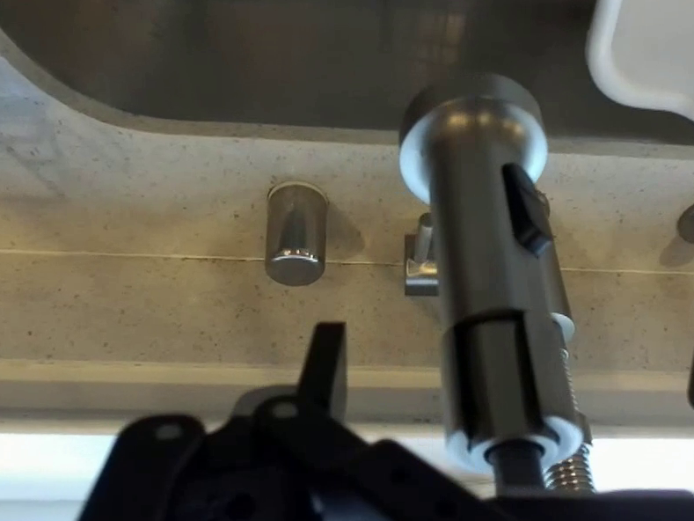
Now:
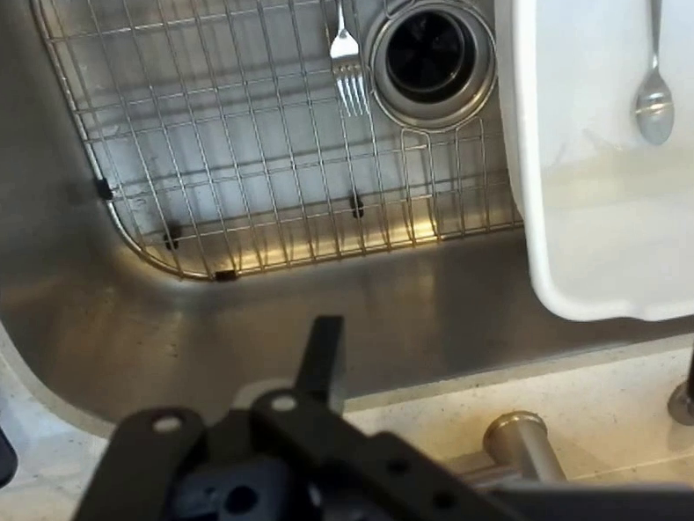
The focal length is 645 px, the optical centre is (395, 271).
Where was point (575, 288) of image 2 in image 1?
[632, 67]
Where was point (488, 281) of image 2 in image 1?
[529, 38]
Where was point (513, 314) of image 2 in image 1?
[542, 82]
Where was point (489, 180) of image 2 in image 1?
out of view
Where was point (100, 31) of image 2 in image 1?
out of view
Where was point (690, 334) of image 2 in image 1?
out of view
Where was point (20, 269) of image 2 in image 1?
out of view
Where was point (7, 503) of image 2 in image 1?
out of view
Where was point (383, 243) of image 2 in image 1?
out of view
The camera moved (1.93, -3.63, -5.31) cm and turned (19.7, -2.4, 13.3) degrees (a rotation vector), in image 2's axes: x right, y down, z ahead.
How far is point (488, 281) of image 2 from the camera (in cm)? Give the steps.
Same point in image 1: (529, 38)
Lens distortion: small
Without the rotation = (529, 38) rotated by (-19.7, 2.4, -13.3) degrees = (518, 241)
Parallax in y = 241 - 281 = -40 px
Pixels from centre = 241 - 271 = -30 px
Depth = (focal length * move down - pixels from centre * move ahead) / parallax = (645 * (-3.63) - (-30) * (-5.31)) / (-40) = (-2341.35 - 159.3) / (-40) = -2500.65 / (-40) = 62.5 cm
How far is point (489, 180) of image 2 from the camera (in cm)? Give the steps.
Same point in image 1: out of view, so can't triangulate
Depth: about 68.4 cm
